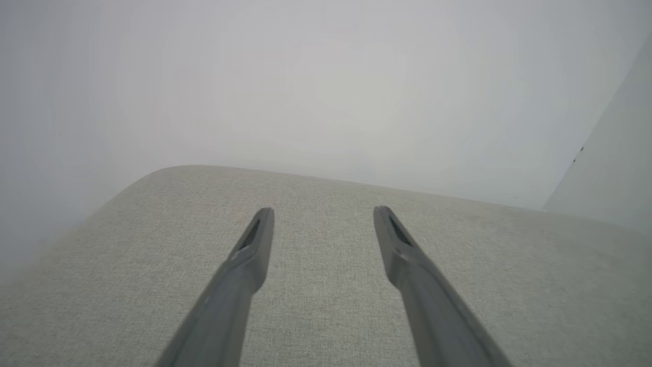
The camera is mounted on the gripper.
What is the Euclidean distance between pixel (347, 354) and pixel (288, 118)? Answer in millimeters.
roughly 490 mm
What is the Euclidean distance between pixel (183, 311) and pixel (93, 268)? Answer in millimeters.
roughly 121 mm
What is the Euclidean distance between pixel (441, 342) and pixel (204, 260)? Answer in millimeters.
roughly 272 mm
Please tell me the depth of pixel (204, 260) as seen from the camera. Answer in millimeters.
roughly 270 mm
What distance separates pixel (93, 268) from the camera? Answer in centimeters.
roughly 25.0 cm
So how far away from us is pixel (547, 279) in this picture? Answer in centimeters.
roughly 30.0 cm
